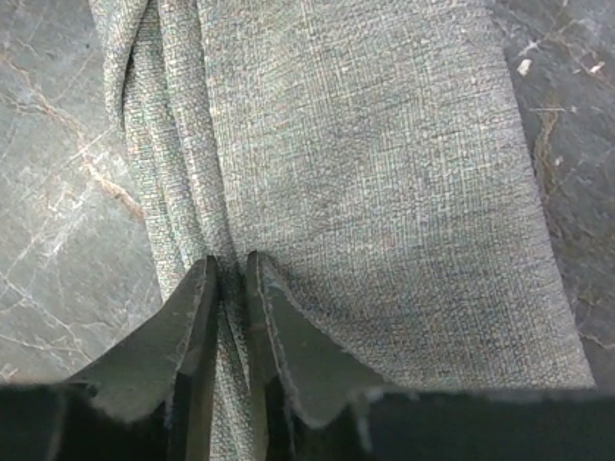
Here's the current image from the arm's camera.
camera to the spot at (608, 361) distance pls
6.2 inches
How far does the spot at (275, 287) lie from the point of view of this shot?
4.8 inches
please estimate depth for the spot at (457, 88)
5.5 inches
How much distance separates the camera from the spot at (532, 122)?
6.1 inches
The spot at (253, 31) is how far from the spot at (275, 287)?
2.4 inches
Judging from the image, how far is the spot at (25, 63) from the spot at (457, 88)?
4.3 inches
